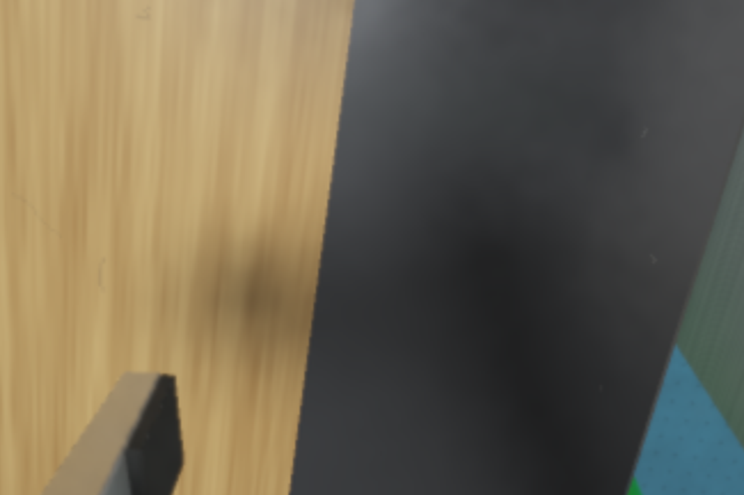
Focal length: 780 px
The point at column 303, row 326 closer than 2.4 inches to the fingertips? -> no
